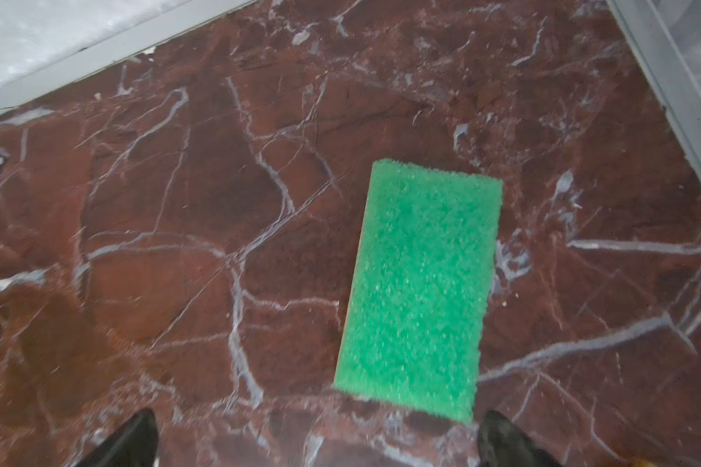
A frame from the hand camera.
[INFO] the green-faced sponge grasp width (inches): 2.7
